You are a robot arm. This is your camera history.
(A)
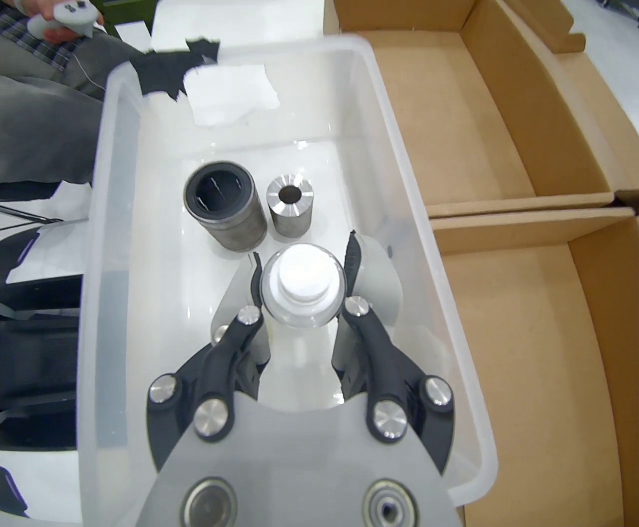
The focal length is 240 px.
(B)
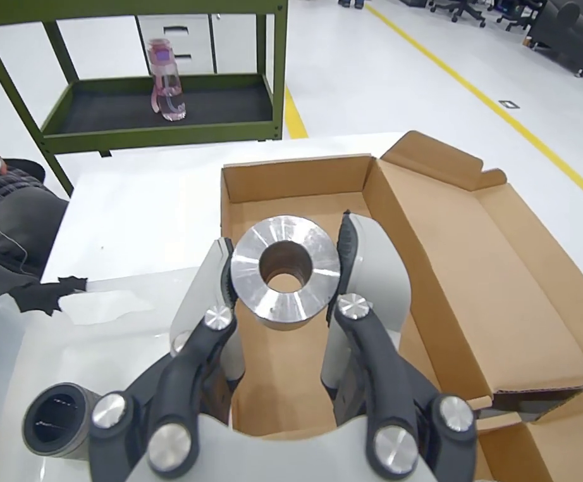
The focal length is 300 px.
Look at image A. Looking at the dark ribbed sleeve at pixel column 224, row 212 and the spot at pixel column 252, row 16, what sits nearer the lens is the dark ribbed sleeve at pixel column 224, row 212.
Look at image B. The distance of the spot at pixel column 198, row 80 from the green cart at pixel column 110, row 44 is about 187.3 centimeters.
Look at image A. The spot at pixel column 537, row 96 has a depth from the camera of 23.2 centimeters.
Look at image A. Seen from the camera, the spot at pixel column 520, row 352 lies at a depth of 20.6 centimeters.
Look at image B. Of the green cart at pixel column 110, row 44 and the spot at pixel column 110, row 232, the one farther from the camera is the green cart at pixel column 110, row 44.
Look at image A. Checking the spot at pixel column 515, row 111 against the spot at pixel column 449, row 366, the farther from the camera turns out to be the spot at pixel column 515, row 111.
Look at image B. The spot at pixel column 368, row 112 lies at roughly 178.8 centimeters from the camera.
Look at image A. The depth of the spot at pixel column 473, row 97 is 28.6 centimeters.
